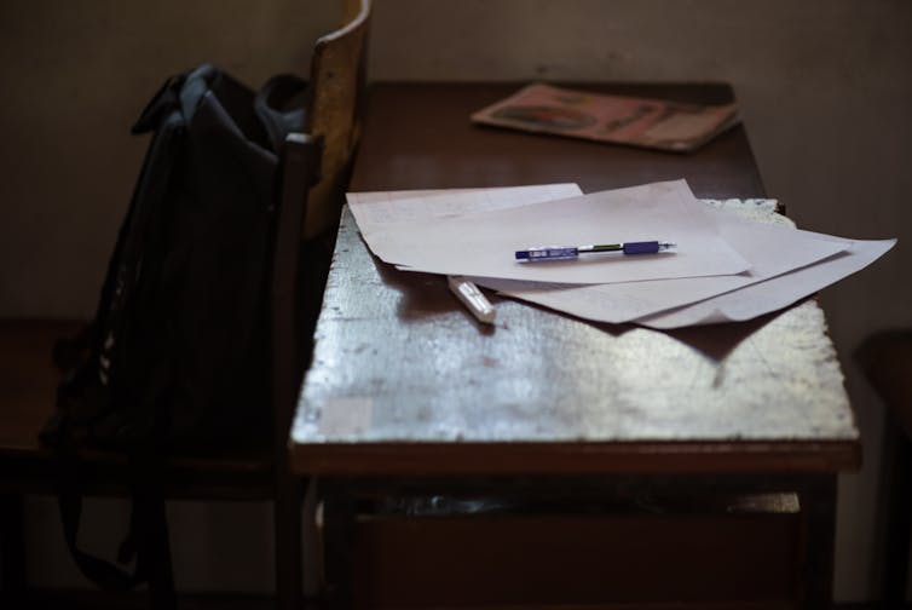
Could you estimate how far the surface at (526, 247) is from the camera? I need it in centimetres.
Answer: 177.4 centimetres
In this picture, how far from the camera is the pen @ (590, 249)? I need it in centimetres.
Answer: 176.1 centimetres
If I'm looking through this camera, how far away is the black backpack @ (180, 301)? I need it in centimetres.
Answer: 203.1 centimetres
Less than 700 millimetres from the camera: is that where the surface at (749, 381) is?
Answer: no
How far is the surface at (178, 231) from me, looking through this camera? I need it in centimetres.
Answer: 200.9 centimetres
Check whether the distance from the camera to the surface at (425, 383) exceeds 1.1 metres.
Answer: yes
